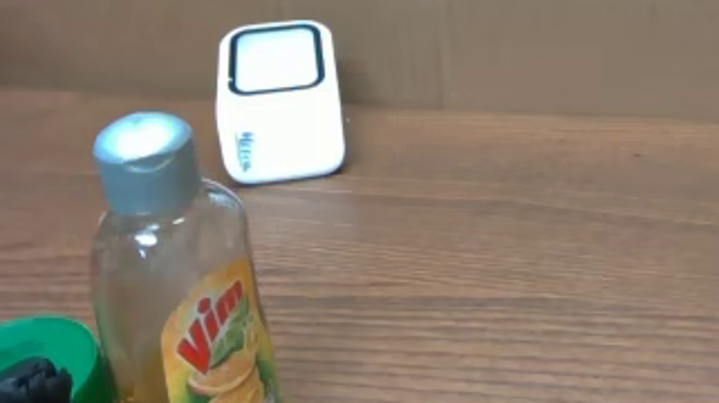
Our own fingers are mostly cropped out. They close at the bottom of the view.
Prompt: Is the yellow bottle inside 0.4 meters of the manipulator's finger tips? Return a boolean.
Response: true

